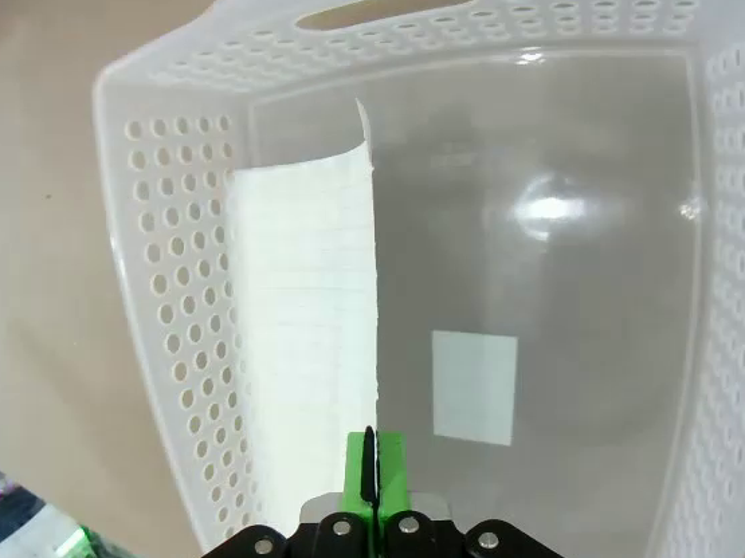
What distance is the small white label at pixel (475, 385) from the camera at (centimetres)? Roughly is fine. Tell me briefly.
Close to 20 cm.

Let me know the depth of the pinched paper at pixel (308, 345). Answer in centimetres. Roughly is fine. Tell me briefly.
The camera is 21 cm from the pinched paper at pixel (308, 345).

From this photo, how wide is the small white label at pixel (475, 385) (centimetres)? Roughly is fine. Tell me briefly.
Just about 4 cm.

